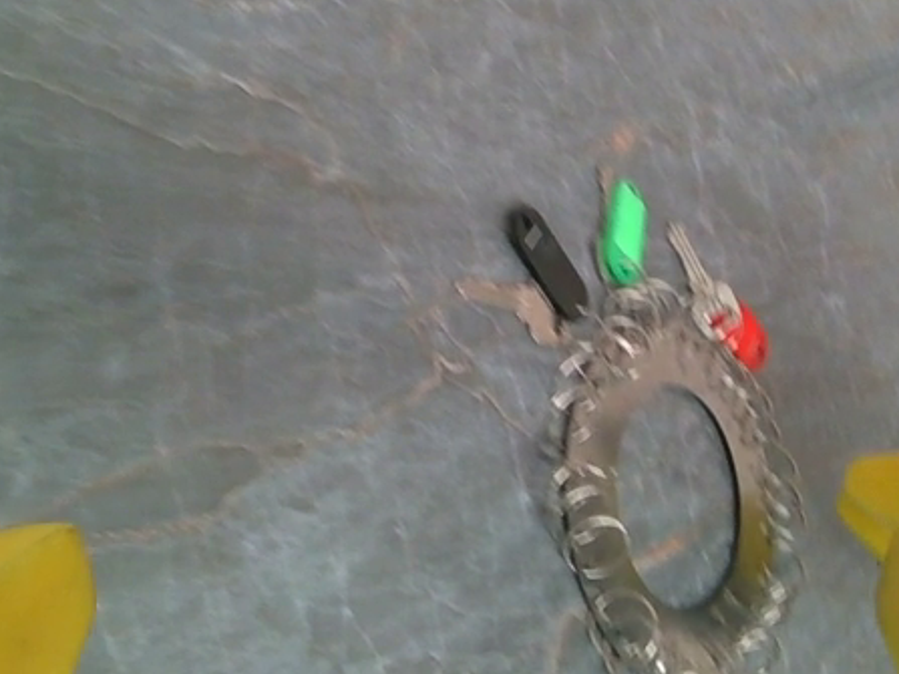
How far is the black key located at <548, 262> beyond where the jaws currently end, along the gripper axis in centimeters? 19.0
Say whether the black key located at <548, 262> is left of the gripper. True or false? False
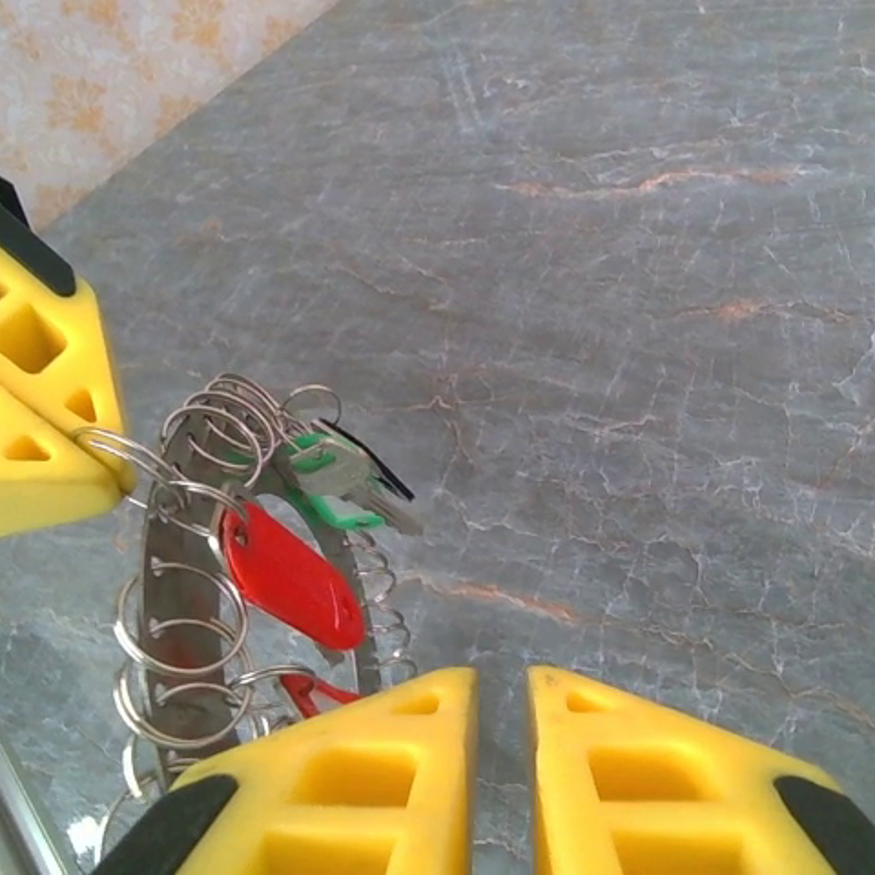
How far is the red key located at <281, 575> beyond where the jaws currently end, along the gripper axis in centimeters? 4.8
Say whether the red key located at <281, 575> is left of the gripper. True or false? True
